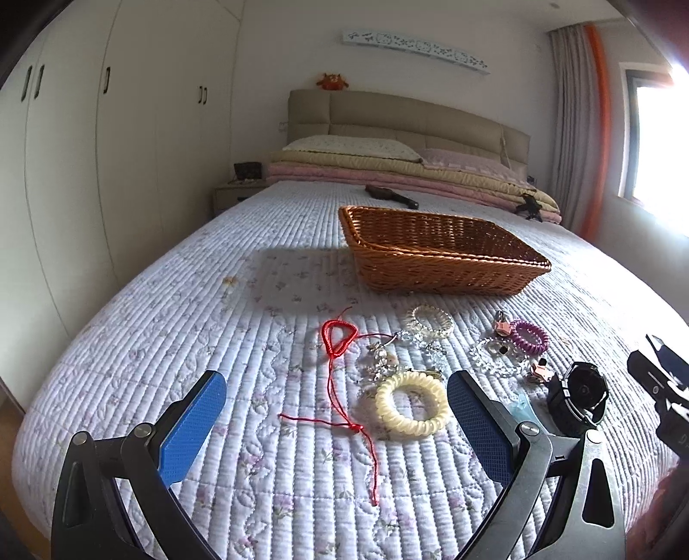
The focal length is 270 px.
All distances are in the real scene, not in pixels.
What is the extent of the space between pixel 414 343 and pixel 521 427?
0.169 m

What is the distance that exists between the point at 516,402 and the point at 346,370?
0.146 meters

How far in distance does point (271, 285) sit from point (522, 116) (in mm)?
2510

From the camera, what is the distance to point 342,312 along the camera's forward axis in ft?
0.855

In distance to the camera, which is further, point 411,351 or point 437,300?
point 437,300

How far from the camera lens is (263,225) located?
19.70 inches

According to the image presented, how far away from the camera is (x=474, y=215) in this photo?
85.4 centimetres

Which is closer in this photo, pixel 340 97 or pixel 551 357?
pixel 551 357

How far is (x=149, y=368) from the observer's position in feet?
0.564

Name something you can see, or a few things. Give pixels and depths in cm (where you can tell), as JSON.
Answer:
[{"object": "black watch", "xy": [579, 396]}, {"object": "cream coil bracelet", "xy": [411, 403]}, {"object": "wicker basket", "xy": [435, 254], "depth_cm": 25.5}, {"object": "red cord", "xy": [355, 428]}, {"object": "purple coil bracelet", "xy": [530, 336]}]

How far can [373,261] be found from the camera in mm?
260

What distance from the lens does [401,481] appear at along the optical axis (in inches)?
4.90

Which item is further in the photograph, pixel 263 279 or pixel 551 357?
pixel 263 279

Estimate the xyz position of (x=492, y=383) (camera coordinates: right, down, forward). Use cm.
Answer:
(13.1, 7.5, 19.0)

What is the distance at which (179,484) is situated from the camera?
0.103 m

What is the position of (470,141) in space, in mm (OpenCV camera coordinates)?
(974, -1135, 1545)

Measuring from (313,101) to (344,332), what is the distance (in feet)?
6.045

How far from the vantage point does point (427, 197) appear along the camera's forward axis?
104.0 cm
